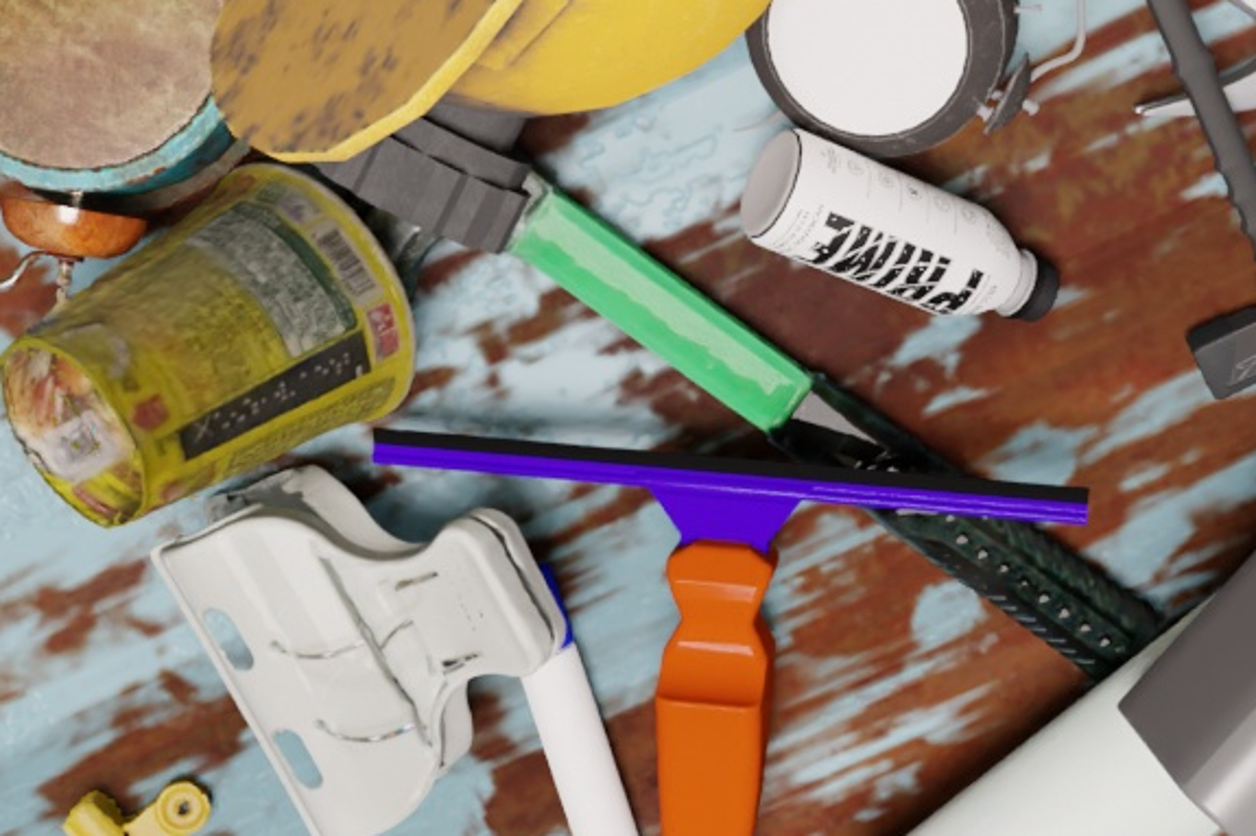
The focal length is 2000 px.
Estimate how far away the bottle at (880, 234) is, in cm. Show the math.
Edge pixels: (749, 170), (1054, 301)
Actual size ≈ 11.5 cm
Apparent size = √((1054 - 749)² + (301 - 170)²) = 332 px
Depth = focal length × actual size / apparent size = 2000 × 11.5 / 332 = 69.3 cm
